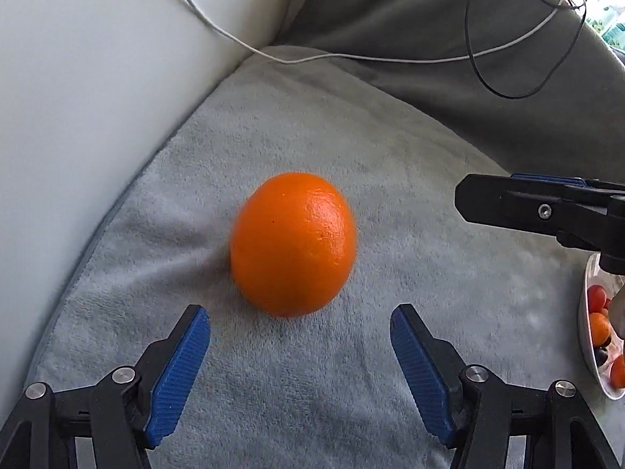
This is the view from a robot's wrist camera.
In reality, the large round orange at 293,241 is 6.1 cm wide.
